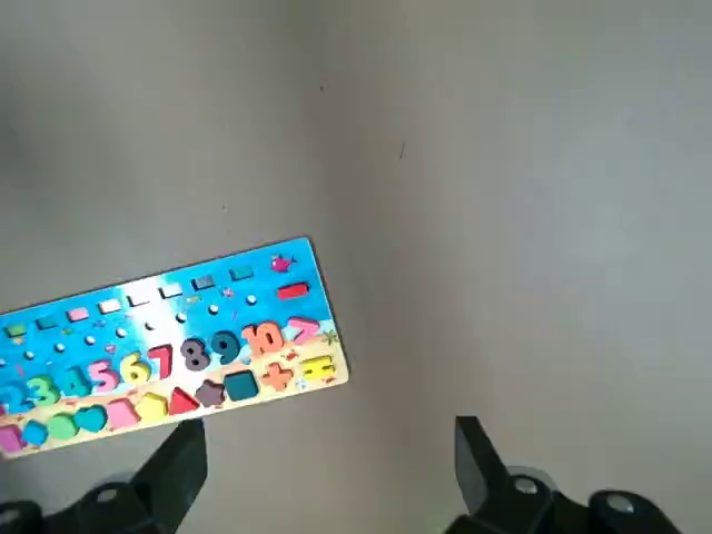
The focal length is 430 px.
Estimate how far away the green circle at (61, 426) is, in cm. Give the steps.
Physical span ≈ 3.4 cm
Edges: (55, 414), (67, 438)
Span in the image = √((67 − 55)² + (438 − 414)²) = 27 px
Distance from the camera = focal length × physical span / span in the image = 430 × 3.4 / 27 = 54.1 cm
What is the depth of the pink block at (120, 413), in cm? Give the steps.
Physical span ≈ 3.5 cm
Edges: (107, 416), (135, 410)
Span in the image = √((135 − 107)² + (416 − 410)²) = 29 px
Distance from the camera = focal length × physical span / span in the image = 430 × 3.5 / 29 = 51.9 cm
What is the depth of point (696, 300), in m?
0.48
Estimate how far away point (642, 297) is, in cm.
47.6
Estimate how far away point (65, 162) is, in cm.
43.8
